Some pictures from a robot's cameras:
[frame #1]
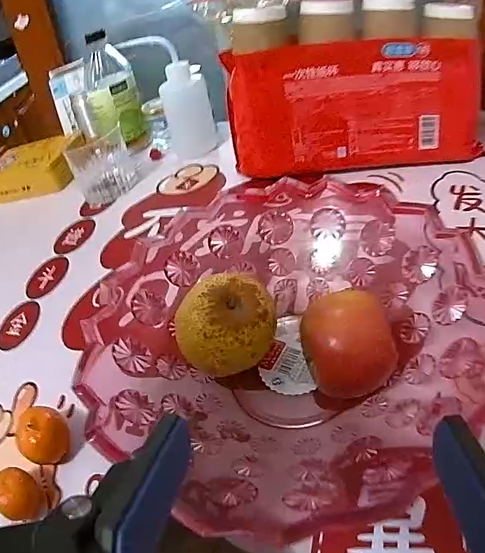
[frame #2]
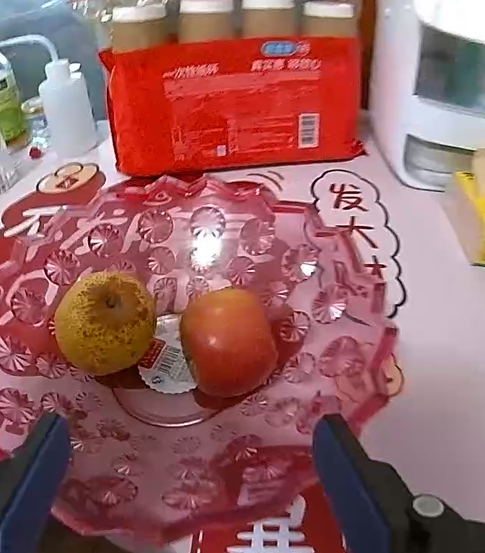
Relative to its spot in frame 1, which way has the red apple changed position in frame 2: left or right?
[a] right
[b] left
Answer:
[b] left
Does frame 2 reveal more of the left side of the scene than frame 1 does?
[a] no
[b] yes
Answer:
[a] no
